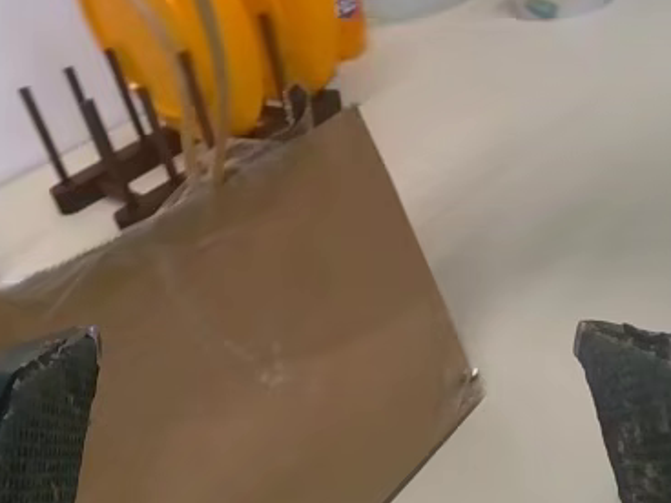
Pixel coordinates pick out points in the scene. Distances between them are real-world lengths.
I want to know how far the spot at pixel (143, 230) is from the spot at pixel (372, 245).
8.4 cm.
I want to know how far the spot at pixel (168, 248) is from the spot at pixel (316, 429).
7.8 cm.
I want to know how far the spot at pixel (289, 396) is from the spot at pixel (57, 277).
8.3 cm.
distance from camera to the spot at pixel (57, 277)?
18.6 cm.
